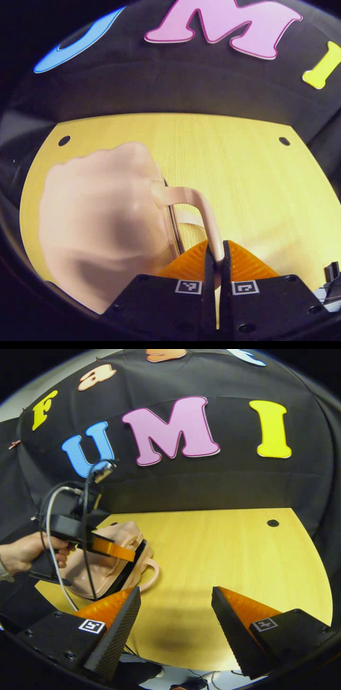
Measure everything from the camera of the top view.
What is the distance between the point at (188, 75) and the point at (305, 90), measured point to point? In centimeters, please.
41.5 cm
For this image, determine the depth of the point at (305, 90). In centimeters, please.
30.1 cm
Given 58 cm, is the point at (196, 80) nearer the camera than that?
yes
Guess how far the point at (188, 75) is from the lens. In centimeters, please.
33.4 cm
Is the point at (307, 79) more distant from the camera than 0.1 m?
yes
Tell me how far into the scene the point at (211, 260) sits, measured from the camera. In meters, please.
0.091 m
